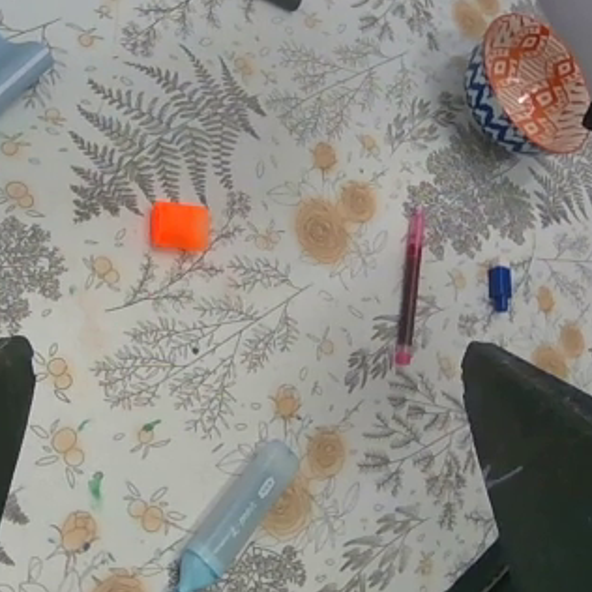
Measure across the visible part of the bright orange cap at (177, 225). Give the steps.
True size: about 3.3 cm
Opposite edges: (151, 223), (209, 229)
Size in pixels = sqrt((209 - 151)^2 + (229 - 223)^2) = 58 px
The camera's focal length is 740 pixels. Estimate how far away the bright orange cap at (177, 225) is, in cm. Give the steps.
Distance from the camera = focal length * true size / size in pixels = 740 * 3.3 / 58 = 42.1 cm
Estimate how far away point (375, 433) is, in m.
0.458
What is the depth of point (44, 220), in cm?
39.0
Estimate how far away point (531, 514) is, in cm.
11.4
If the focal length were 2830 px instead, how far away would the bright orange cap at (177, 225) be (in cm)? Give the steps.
Distance from the camera = focal length * true size / size in pixels = 2830 * 3.3 / 58 = 161.0 cm
